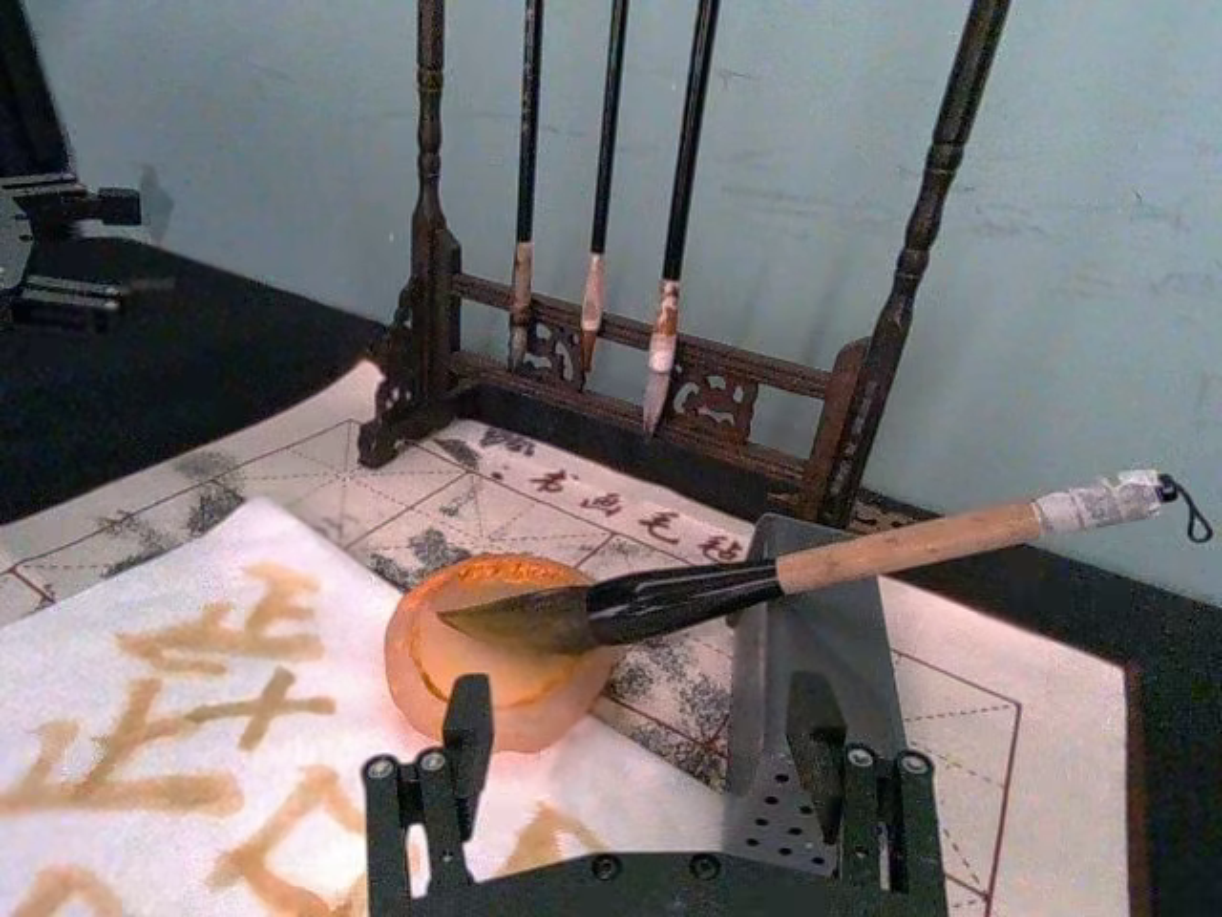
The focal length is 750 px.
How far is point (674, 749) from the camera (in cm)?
28.4
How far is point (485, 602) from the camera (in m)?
0.319
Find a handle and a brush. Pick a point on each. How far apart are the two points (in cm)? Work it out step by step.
Handle: at (1131, 497), depth: about 21.3 cm
Brush: at (638, 606), depth: about 27.3 cm
Gap in the image plane: about 14.4 cm
Depth gap = 27.3 - 21.3 = 6.0 cm
Total distance = sqrt(gap in the image plane^2 + depth gap^2) = sqrt(14.4^2 + 6.0^2) = 15.6 cm
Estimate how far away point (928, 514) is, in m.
0.453
